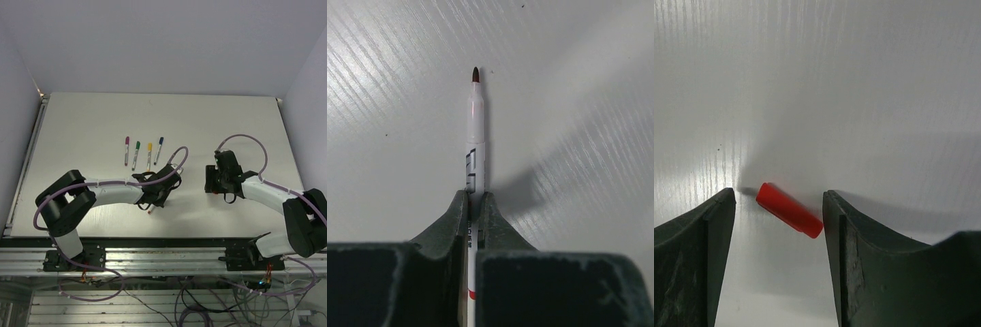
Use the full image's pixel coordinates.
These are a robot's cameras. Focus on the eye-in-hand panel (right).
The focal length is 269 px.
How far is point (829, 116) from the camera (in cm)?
13.7
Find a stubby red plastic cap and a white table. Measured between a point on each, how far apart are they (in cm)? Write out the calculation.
Stubby red plastic cap: pixel (788, 210), depth ≈ 14.9 cm
White table: pixel (852, 82), depth ≈ 13.0 cm
Difference across the image ≈ 7.3 cm
Depth difference = 14.9 − 13.0 = 1.9 cm
Straight-line distance = √(difference across the image² + depth difference²) = √(7.3² + 1.9²) = 7.5 cm
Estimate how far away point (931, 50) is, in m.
0.12
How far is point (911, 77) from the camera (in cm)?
12.6
